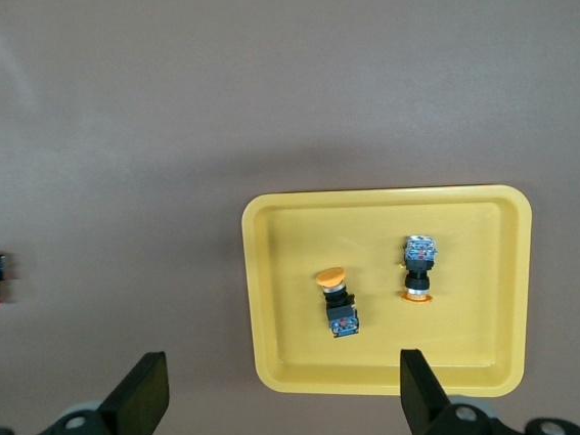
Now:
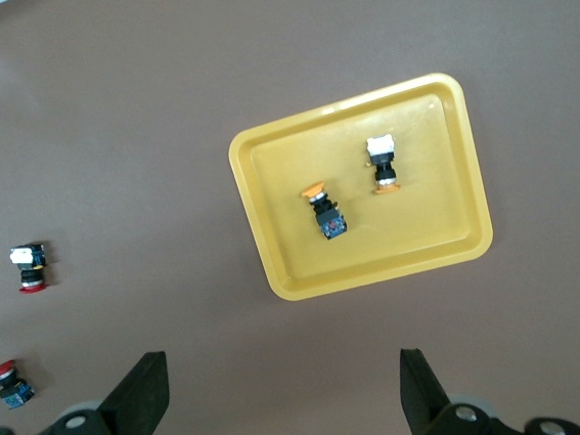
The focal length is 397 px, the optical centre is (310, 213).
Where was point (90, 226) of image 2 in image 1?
[64, 250]
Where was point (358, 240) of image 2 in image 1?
[368, 341]
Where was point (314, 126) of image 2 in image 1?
[349, 206]
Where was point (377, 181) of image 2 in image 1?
[407, 287]
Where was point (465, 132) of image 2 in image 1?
[522, 259]
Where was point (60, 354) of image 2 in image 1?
out of view
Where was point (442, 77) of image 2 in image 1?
[512, 193]
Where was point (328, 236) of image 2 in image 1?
[336, 334]
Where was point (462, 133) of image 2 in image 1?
[518, 259]
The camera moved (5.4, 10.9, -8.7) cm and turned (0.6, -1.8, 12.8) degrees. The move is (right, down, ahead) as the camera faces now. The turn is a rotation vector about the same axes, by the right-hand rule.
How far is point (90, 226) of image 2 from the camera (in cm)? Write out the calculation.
In image 1: (64, 250)
Lens distortion: small
Corrected for the turn = (64, 250) rotated by (-0.6, 1.8, -12.8) degrees = (95, 305)
Parallax in y = 305 - 226 = 79 px
Pixels from centre = 305 - 213 = 92 px
Depth = (focal length · move down - pixels from centre · move ahead) / parallax = (397 · 10.9 - 92 · (-8.7)) / 79 = (4327.3 - (-800.4)) / 79 = 5127.7 / 79 = 64.9 cm
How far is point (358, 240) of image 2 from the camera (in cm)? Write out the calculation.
In image 1: (368, 341)
Lens distortion: small
Corrected for the turn = (368, 341) rotated by (-0.6, 1.8, -12.8) degrees = (409, 329)
Parallax in y = 329 - 240 = 89 px
Pixels from centre = 329 - 213 = 116 px
Depth = (focal length · move down - pixels from centre · move ahead) / parallax = (397 · 10.9 - 116 · (-8.7)) / 89 = (4327.3 - (-1009.2)) / 89 = 5336.5 / 89 = 60.0 cm
